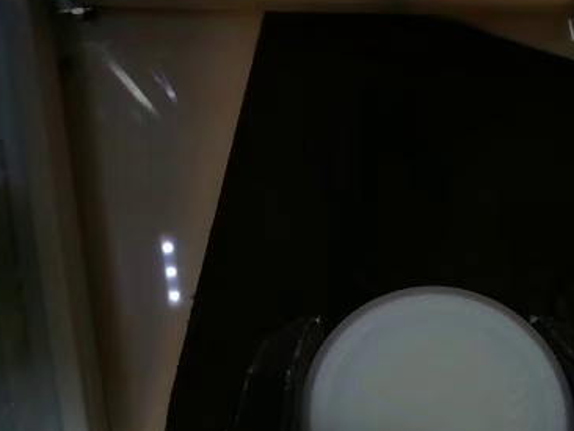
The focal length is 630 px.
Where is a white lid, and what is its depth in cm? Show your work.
Pixel: (438, 412)
Edges: (307, 417), (571, 430)
Size in the image = sqrt((571 - 307)^2 + (430 - 417)^2) = 264 px
Physical size: about 3.3 cm
Depth = focal length * physical size / size in the image = 630 * 3.3 / 264 = 7.9 cm
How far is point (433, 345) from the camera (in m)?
0.081
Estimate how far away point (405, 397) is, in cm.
7.8
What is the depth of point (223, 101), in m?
0.594
